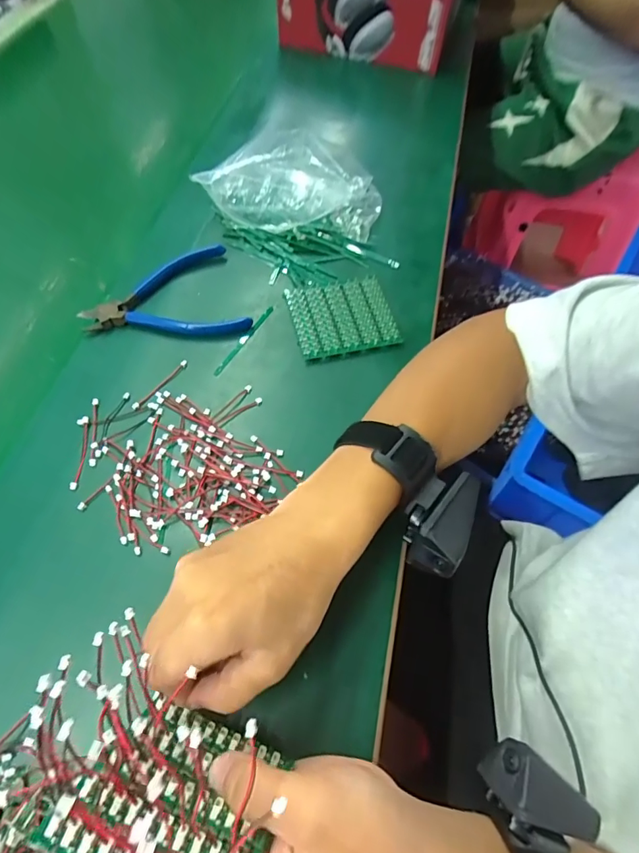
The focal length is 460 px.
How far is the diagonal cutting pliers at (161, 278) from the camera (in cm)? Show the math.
Opposite edges: (82, 311), (223, 258)
Actual size parallel to the image plane ≈ 13.7 cm
Size in the image = √((223 − 82)² + (311 − 258)²) = 151 px
Distance from the camera = focal length × actual size / size in the image = 460 × 13.7 / 151 = 41.7 cm
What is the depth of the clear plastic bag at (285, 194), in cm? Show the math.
Opposite edges: (190, 177), (382, 201)
Actual size parallel to the image plane ≈ 19.2 cm
Size in the image = √((382 − 190)² + (201 − 177)²) = 193 px
Distance from the camera = focal length × actual size / size in the image = 460 × 19.2 / 193 = 45.8 cm
